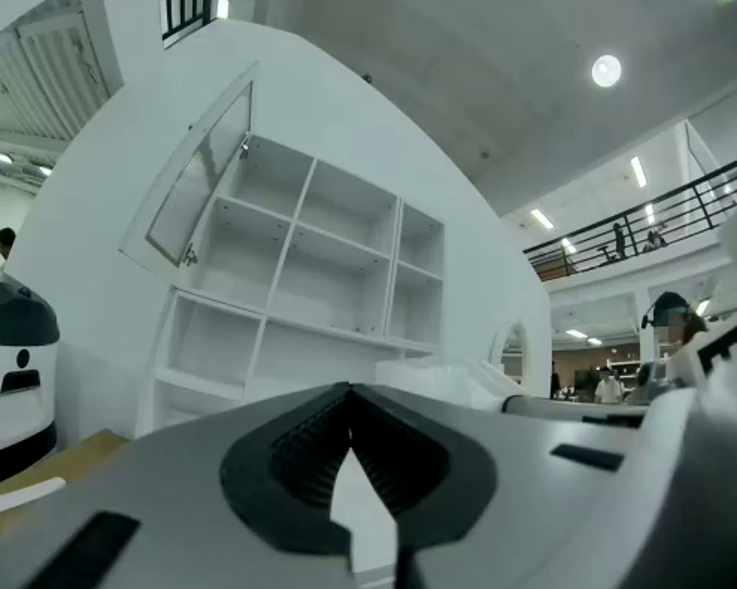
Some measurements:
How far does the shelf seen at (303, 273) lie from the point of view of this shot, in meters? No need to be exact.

0.95 m

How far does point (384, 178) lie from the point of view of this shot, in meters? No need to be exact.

1.30 m

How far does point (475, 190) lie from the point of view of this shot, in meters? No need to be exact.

1.83 m

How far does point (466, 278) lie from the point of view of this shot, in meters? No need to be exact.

1.49 m

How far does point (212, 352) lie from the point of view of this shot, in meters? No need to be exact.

0.73 m

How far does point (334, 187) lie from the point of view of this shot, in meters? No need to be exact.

0.95 m

